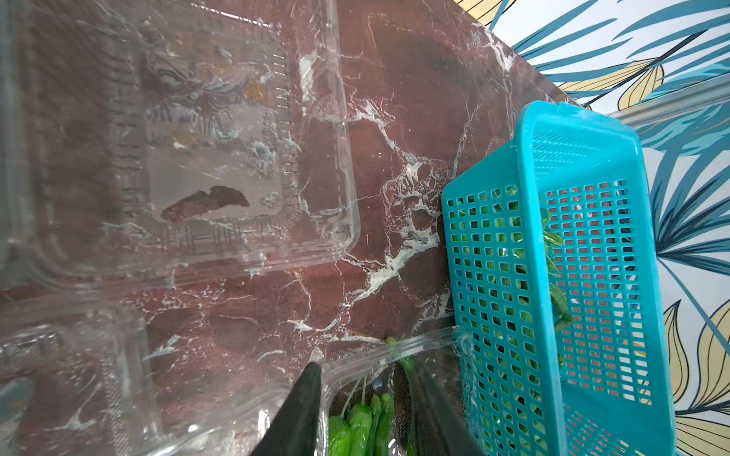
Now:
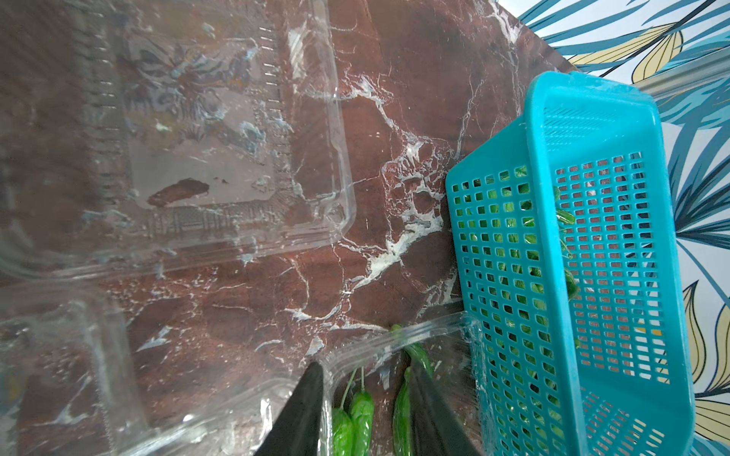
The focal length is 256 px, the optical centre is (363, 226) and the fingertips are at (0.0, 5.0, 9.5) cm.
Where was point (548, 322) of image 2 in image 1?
[533, 333]
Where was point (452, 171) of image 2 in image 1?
[447, 187]
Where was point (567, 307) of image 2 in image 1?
[552, 319]
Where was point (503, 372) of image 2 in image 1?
[491, 384]
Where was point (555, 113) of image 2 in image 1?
[544, 139]
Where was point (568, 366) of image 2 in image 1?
[551, 376]
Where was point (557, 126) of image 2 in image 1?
[546, 151]
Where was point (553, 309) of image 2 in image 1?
[538, 321]
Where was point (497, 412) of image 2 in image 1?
[484, 424]
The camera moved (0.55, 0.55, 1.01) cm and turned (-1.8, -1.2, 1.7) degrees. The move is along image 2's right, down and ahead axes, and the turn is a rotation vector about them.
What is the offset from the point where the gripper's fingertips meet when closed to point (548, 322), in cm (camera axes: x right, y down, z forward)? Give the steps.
Match in image 1: (533, 333)
Lens distortion: small
With the camera's turn undone = (533, 333) rotated by (1.8, 1.2, -1.7) degrees = (542, 320)
Shift in x = 542 − 548 = -6 px, too small to triangulate
Depth by eye ≈ 16.3 cm
Right of the camera ≈ 11.8 cm
Down from the camera ≈ 5.7 cm
Offset = (right, down, depth) − fingertips = (11.8, 5.7, 16.3) − (0.0, 5.0, 9.5) = (11.8, 0.7, 6.8) cm
Between the fingers? no
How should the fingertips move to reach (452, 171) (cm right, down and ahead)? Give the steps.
Match in image 1: (447, 187)
Lens distortion: small
With the camera's turn undone = (447, 187) rotated by (1.8, 1.2, -1.7) degrees = (452, 176)
Shift in y = 176 − 171 = 5 px, too small to triangulate
Depth by eye ≈ 24.2 cm
Right of the camera ≈ 8.4 cm
Down from the camera ≈ -4.9 cm
Offset = (right, down, depth) − fingertips = (8.4, -4.9, 24.2) − (0.0, 5.0, 9.5) = (8.4, -9.9, 14.7) cm
Between the fingers? no
